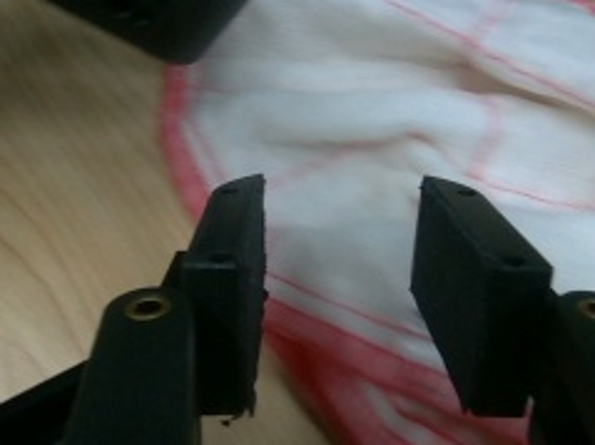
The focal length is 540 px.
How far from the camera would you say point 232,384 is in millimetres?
78

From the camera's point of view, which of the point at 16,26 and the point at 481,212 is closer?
the point at 481,212

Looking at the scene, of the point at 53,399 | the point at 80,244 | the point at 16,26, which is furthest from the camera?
the point at 16,26

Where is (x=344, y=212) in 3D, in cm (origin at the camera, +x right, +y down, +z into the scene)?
(1.2, -0.3, 13.7)

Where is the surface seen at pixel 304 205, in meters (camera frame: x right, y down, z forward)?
(0.002, -0.005, 0.143)

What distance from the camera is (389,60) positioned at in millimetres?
152

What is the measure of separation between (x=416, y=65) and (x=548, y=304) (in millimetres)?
97

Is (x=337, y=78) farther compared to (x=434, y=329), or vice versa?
(x=337, y=78)

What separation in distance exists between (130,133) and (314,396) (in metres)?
0.089

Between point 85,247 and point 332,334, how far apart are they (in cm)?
6.6

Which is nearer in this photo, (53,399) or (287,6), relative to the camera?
(53,399)

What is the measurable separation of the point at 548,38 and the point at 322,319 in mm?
93

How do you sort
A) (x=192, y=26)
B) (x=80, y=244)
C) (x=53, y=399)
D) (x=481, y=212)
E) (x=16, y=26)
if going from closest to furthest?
(x=53, y=399) → (x=481, y=212) → (x=192, y=26) → (x=80, y=244) → (x=16, y=26)

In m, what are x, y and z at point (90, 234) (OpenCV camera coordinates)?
(-0.053, 0.003, 0.139)

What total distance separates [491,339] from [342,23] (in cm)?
10.8

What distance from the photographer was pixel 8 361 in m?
0.123

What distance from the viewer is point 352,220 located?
129 mm

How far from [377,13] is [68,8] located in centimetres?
8.1

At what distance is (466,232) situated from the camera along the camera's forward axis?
0.078 meters

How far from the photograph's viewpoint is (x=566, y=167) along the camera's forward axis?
0.483ft

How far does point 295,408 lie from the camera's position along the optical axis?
12.3 centimetres

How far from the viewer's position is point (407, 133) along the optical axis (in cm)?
14.5

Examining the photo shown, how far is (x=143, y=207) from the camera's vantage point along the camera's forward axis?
0.472 ft
